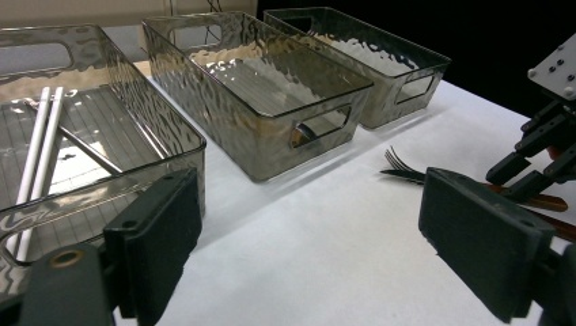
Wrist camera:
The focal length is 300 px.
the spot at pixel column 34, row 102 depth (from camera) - 13 inches.
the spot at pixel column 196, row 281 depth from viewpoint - 8 inches.
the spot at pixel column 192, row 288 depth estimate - 8 inches.
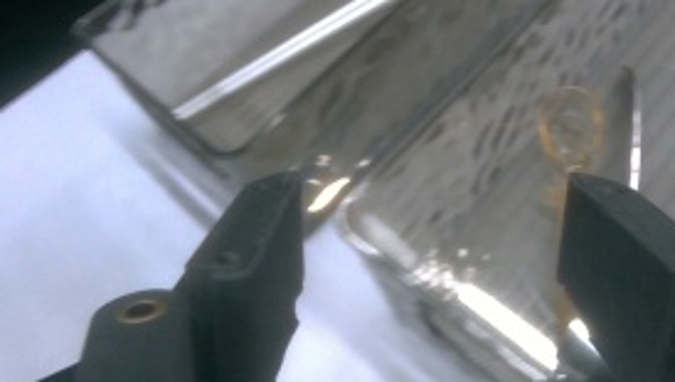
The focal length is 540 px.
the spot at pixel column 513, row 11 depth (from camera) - 12 inches.
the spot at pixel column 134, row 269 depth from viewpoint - 11 inches.
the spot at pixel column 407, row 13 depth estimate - 9 inches.
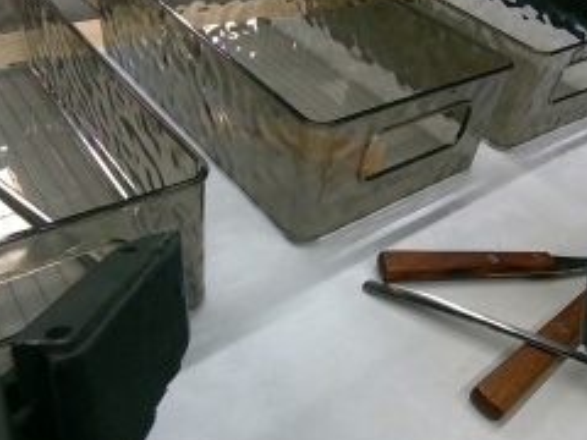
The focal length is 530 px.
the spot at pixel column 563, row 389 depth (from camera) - 9 inches.
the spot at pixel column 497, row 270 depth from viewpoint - 11 inches.
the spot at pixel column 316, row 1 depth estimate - 17 inches.
